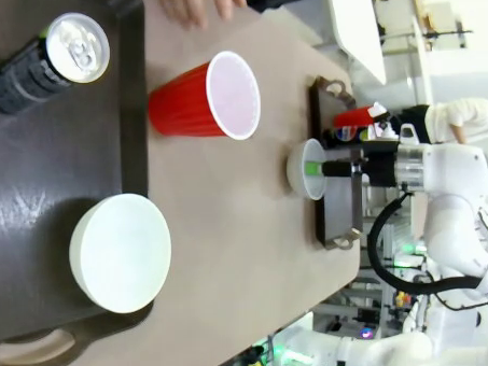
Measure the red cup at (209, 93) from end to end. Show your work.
Physical size ≈ 12.5 cm
Edges: (155, 90), (260, 97)
Size in the image = √((260 - 155)² + (97 - 90)²) = 105 px
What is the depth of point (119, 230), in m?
0.366
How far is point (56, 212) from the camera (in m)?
0.358
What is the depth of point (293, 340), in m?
1.029
